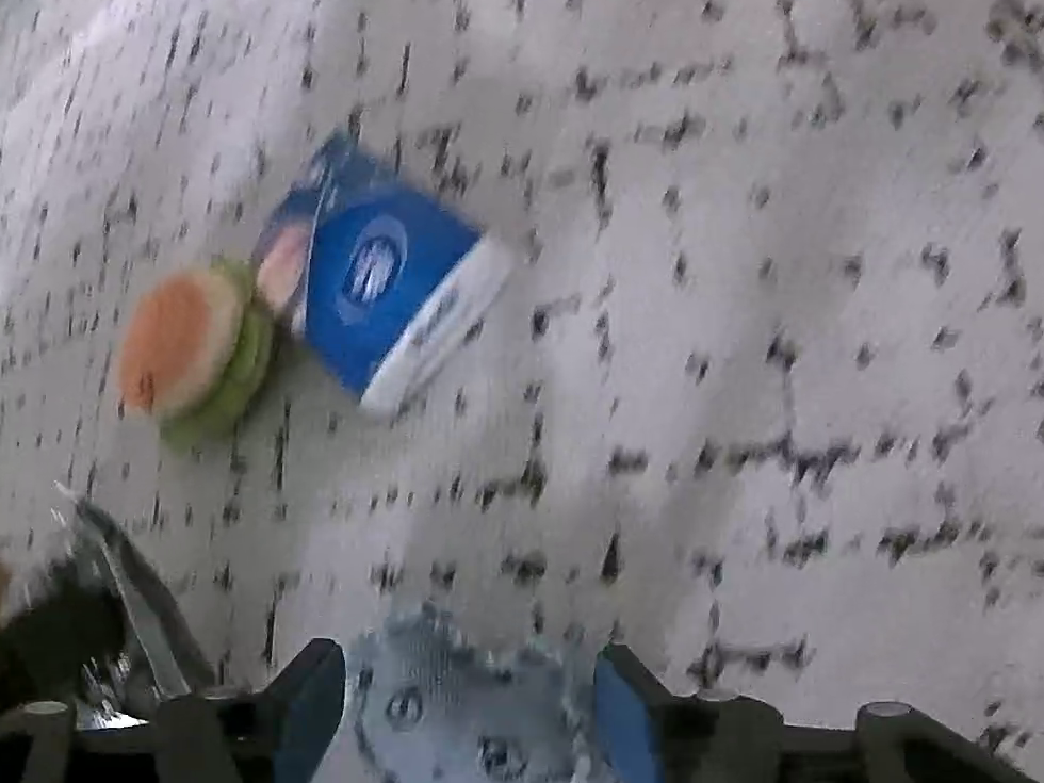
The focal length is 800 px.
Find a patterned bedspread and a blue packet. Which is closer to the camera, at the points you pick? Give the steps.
Patterned bedspread: at (883, 362), depth ≈ 15.6 cm
Blue packet: at (363, 262), depth ≈ 19.6 cm
Depths: 15.6 < 19.6
Closer to the camera: patterned bedspread
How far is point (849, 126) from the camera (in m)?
0.17
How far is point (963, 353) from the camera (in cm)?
14.8
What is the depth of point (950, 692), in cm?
13.4
